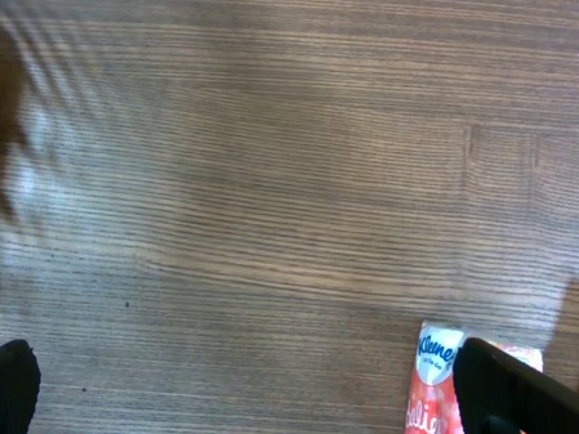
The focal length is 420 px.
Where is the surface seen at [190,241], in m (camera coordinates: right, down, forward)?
(-0.051, 0.012, 0.210)

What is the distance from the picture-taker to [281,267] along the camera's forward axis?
8.39 inches

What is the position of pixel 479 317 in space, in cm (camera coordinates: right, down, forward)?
(9.5, 5.1, 22.1)

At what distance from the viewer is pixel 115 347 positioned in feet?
0.651

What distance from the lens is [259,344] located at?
20.7 cm

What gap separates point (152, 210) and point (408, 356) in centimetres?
14.8

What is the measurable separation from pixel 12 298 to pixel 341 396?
0.170m

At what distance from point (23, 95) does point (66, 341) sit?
0.431 ft

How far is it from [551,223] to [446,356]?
0.335 ft

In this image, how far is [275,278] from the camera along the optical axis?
0.212m

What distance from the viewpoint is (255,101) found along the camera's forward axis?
0.224m

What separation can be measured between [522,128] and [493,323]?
10.6 centimetres

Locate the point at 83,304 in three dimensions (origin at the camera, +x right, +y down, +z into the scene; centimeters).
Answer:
(-10.3, 4.4, 19.9)

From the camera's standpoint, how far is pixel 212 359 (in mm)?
203

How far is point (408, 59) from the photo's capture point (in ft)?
0.776

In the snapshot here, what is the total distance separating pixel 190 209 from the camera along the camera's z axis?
0.695ft

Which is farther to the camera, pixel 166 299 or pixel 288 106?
pixel 288 106

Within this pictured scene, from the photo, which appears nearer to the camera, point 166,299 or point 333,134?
point 166,299

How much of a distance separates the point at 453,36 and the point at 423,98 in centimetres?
4.1

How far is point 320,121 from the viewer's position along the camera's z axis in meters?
0.226

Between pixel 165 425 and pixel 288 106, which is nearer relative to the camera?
pixel 165 425
